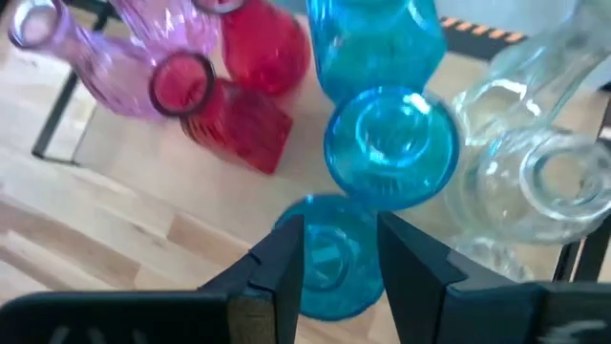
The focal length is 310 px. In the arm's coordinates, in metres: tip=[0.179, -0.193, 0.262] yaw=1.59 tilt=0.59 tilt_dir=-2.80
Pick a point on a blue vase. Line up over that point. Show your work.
Blue vase: pixel (378, 41)
Going straight down, the gripper lands at: (362, 229)
Offset right in the picture ≈ 0.016 m
Offset up in the picture ≈ 0.091 m
Picture right, in the arm's axes = (cos(yaw), sin(yaw)) = (cos(1.59), sin(1.59)) = (-0.019, 1.000)
Picture up, in the arm's axes = (-sin(yaw), cos(yaw)) = (-1.000, -0.019)
Move = offset right × picture right + offset up × picture up = 0.016 × (-0.019, 1.000) + 0.091 × (-1.000, -0.019) = (-0.091, 0.014) m
Goal = tip + move = (0.179, -0.193) + (-0.091, 0.014) = (0.088, -0.179) m
Length of the move = √((-0.091)² + 0.014²) = 0.092 m
Already lined up (within 0.02 m)? 0.092 ≥ 0.02, so no
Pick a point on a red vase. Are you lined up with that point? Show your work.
Red vase: pixel (234, 122)
Going straight down, the gripper lands at: (362, 229)
Offset right in the picture ≈ -0.070 m
Offset up in the picture ≈ 0.062 m
Picture right, in the arm's axes = (cos(yaw), sin(yaw)) = (cos(1.59), sin(1.59)) = (-0.019, 1.000)
Picture up, in the arm's axes = (-sin(yaw), cos(yaw)) = (-1.000, -0.019)
Move = offset right × picture right + offset up × picture up = -0.070 × (-0.019, 1.000) + 0.062 × (-1.000, -0.019) = (-0.061, -0.071) m
Goal = tip + move = (0.179, -0.193) + (-0.061, -0.071) = (0.118, -0.264) m
Length of the move = √((-0.061)² + (-0.071)²) = 0.094 m
Lined up (within 0.02 m)? 0.094 ≥ 0.02, so no
